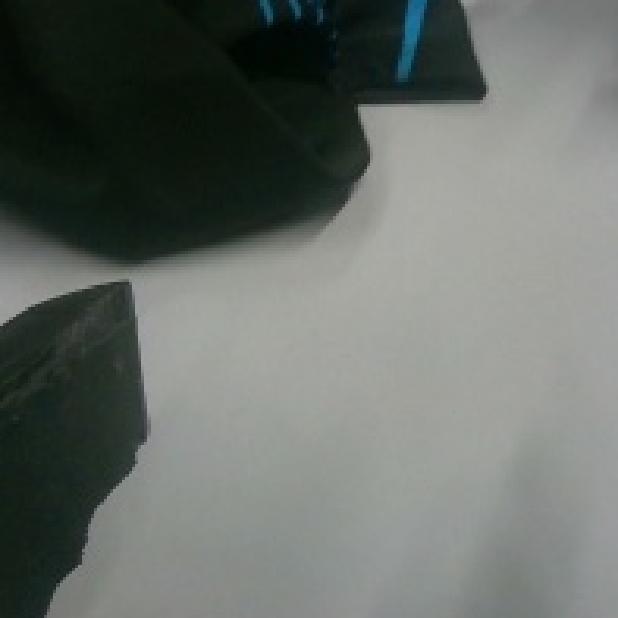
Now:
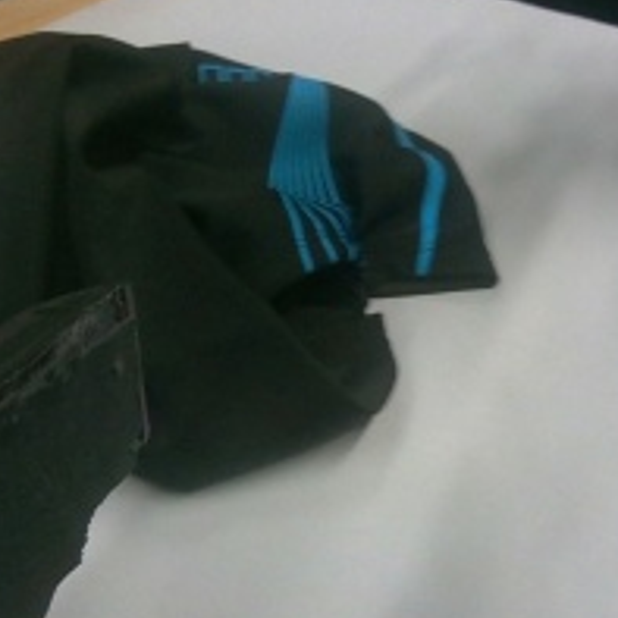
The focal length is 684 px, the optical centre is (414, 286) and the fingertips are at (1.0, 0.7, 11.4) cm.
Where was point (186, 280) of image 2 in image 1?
[128, 19]
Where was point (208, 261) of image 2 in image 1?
[154, 3]
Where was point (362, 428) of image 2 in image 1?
[329, 217]
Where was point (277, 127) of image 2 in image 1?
out of view
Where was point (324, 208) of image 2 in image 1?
out of view
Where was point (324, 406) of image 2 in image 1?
[290, 175]
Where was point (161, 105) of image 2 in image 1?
out of view
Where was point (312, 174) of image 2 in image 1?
out of view
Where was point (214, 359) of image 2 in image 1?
[159, 104]
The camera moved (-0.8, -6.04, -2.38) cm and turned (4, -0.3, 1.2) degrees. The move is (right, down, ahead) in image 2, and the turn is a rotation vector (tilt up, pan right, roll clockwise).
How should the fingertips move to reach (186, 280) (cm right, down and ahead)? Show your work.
Match in image 1: (128, 19)
Lens distortion: small
With the camera's turn undone = (128, 19) rotated by (-4, 0.3, -1.2) degrees = (134, 79)
Parallax in y = 79 - 280 = -201 px
Pixels from centre = 79 - 286 = -207 px
Depth = (focal length * move down - pixels from centre * move ahead) / parallax = (684 * (-6.04) - (-207) * (-2.38)) / (-201) = (-4131.36 - 492.66) / (-201) = -4624.02 / (-201) = 23.0 cm
Right of the camera = (x - centre x) * depth / focal length = (186 - 414) * 23.0 / 684 = -7.7 cm
Down from the camera = (y - centre y) * depth / focal length = (280 - 286) * 23.0 / 684 = -0.2 cm
From the fingertips = (right, down, depth) - fingertips = (-7.7, -0.2, 23.0) - (1.0, 0.7, 11.4) = (-8.7, -0.9, 11.6) cm
If I closed now, would that point be between the fingertips? no
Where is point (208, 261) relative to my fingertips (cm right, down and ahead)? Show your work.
Match in image 1: (154, 3)
Lens distortion: small
With the camera's turn undone = (154, 3) rotated by (-4, 0.3, -1.2) degrees = (159, 63)
Parallax in y = 63 - 261 = -198 px
Pixels from centre = 63 - 286 = -223 px
Depth = (focal length * move down - pixels from centre * move ahead) / parallax = (684 * (-6.04) - (-223) * (-2.38)) / (-198) = (-4131.36 - 530.74) / (-198) = -4662.1 / (-198) = 23.5 cm
Right of the camera = (x - centre x) * depth / focal length = (208 - 414) * 23.5 / 684 = -7.1 cm
Down from the camera = (y - centre y) * depth / focal length = (261 - 286) * 23.5 / 684 = -0.9 cm
From the fingertips = (right, down, depth) - fingertips = (-7.1, -0.9, 23.5) - (1.0, 0.7, 11.4) = (-8.1, -1.6, 12.1) cm
If I closed now, would that point be between the fingertips? no
